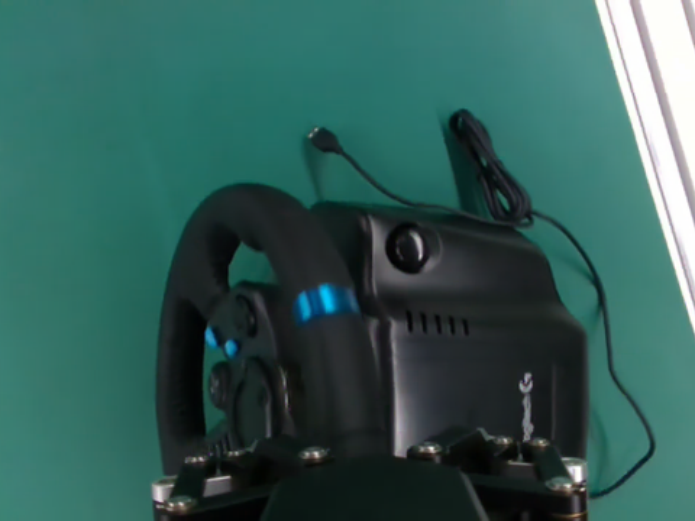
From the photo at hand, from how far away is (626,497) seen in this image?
1.742 ft

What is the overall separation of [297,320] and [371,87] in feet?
0.980

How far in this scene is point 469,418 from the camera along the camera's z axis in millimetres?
406

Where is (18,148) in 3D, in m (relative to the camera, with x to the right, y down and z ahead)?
(-0.274, -0.093, 0.562)

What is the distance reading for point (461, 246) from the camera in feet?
1.419

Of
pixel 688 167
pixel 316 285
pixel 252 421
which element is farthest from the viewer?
pixel 688 167

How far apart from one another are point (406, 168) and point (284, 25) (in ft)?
0.504

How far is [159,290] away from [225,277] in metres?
0.144

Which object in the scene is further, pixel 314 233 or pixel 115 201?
pixel 115 201

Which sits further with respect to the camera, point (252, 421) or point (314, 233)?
point (252, 421)

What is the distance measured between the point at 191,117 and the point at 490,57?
0.250 meters

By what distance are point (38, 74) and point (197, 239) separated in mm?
256

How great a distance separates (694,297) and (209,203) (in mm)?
397

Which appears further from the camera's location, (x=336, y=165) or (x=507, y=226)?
(x=336, y=165)

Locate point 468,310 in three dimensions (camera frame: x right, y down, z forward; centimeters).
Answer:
(7.8, 3.2, 41.6)

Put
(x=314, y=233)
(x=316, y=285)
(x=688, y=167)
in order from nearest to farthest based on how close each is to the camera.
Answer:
(x=316, y=285) < (x=314, y=233) < (x=688, y=167)

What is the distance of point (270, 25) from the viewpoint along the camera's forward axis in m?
0.544

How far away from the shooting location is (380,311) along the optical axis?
1.290ft

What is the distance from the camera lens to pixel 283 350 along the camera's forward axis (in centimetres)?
38.0

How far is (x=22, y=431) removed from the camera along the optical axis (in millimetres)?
565

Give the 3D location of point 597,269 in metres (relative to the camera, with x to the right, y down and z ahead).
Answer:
(0.206, 0.008, 0.531)

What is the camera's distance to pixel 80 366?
0.561 m

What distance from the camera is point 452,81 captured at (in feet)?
1.754
